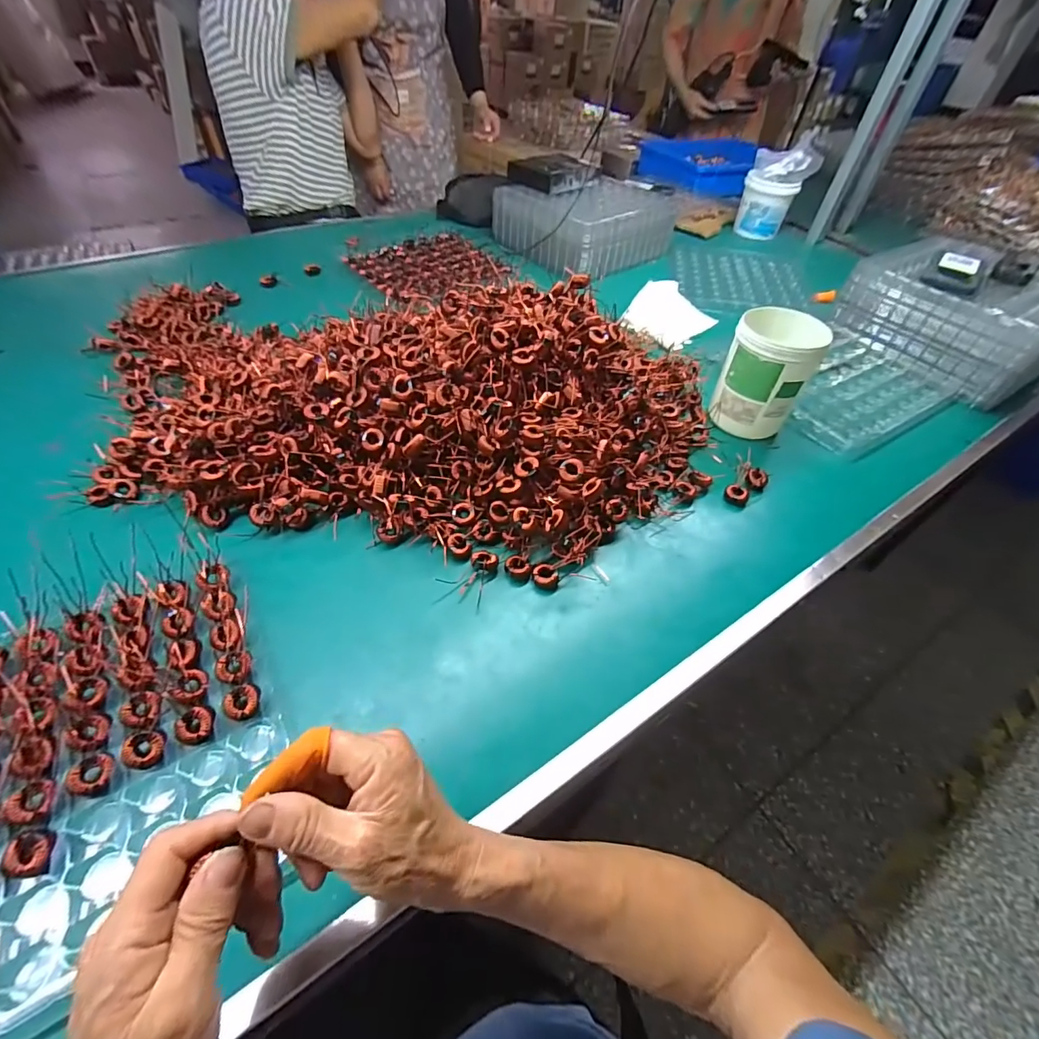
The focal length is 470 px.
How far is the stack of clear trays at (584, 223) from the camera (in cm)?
103.2
